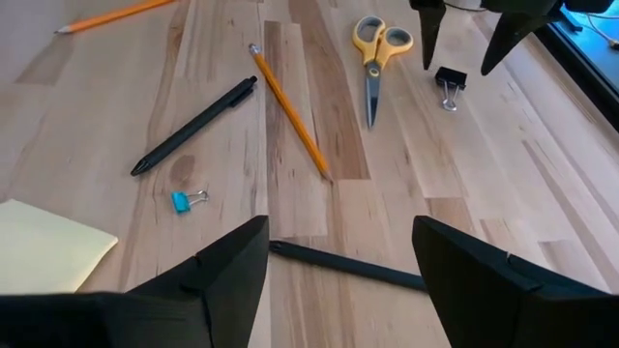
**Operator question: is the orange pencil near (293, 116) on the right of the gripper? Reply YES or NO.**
NO

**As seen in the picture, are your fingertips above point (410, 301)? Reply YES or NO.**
YES

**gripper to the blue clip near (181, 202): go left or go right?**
left

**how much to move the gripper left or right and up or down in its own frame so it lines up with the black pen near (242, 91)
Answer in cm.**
left: 8.1, up: 2.6

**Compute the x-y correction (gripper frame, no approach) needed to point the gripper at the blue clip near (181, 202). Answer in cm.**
left: 10.8, down: 4.2

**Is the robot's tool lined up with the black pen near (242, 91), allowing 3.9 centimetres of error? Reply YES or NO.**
NO

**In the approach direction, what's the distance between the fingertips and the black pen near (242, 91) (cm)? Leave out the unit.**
21.0

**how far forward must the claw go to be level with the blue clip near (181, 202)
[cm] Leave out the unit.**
11.1

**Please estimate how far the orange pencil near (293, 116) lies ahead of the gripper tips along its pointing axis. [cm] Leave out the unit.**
19.9

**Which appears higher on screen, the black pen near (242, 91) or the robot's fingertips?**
the black pen near (242, 91)

